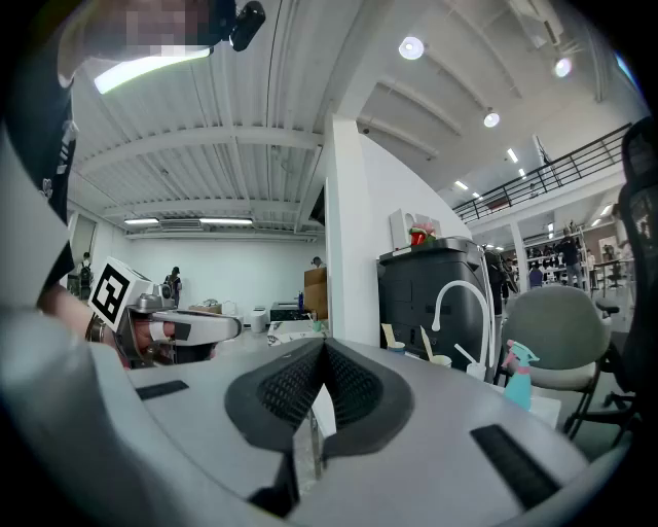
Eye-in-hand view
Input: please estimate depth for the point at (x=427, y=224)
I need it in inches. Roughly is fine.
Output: 29 in from the camera.
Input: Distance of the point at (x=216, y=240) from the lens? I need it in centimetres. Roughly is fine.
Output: About 413 cm.
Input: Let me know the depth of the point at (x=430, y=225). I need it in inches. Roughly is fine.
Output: Estimated at 29 in.
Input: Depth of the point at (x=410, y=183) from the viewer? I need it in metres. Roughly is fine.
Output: I'd estimate 2.61 m.
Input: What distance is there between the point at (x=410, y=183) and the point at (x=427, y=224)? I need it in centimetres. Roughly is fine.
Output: Around 251 cm.
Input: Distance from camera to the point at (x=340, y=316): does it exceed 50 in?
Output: Nope.
